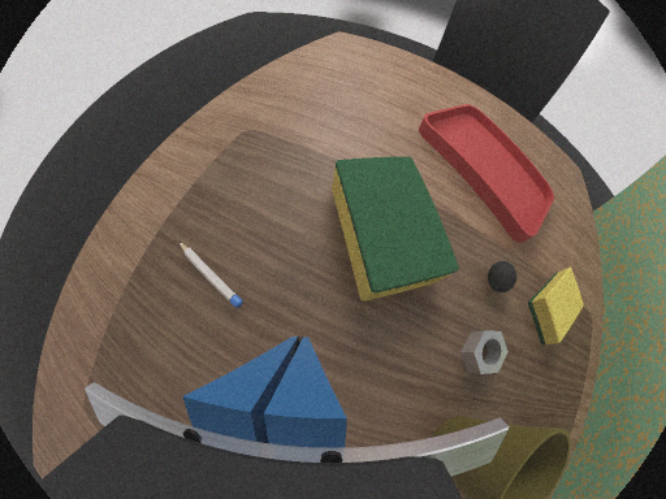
How far forward must the end effector still travel before its fingertips draw even with the sponge at x=556, y=307? I need it in centimetres. Number only.
3.5
Along the viewing direction, how far away is the cup? I need it in centimetres. Number only.
7.6
depth of the tray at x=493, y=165
I need it in centimetres. Number only.
27.2
What is the projected distance from the fingertips to the point at x=432, y=143 along the approach direction? I need it in centimetres. Number only.
13.6
